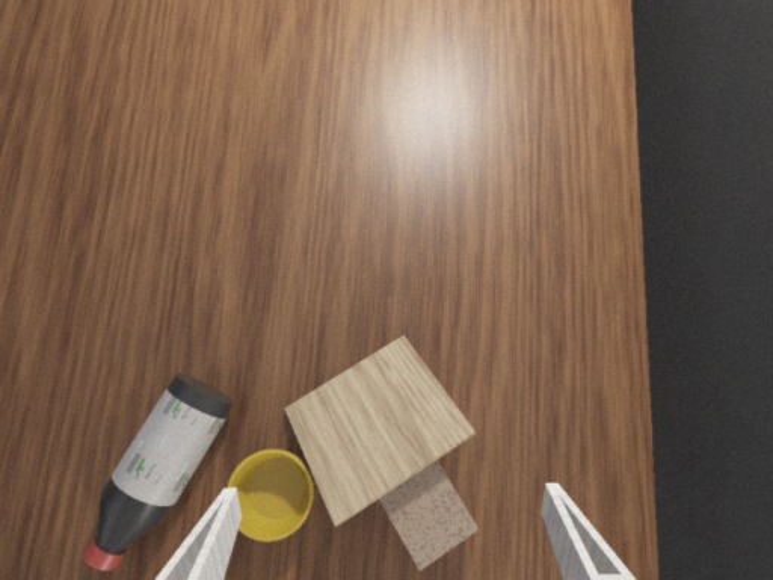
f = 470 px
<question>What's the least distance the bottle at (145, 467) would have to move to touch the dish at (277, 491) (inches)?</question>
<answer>1.3</answer>
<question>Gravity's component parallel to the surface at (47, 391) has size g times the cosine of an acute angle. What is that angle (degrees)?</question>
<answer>90</answer>
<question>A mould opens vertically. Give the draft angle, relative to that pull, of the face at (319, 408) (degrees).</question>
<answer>57</answer>
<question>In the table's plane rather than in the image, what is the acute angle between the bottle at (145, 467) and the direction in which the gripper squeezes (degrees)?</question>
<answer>61</answer>
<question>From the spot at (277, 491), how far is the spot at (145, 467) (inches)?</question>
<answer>4.8</answer>
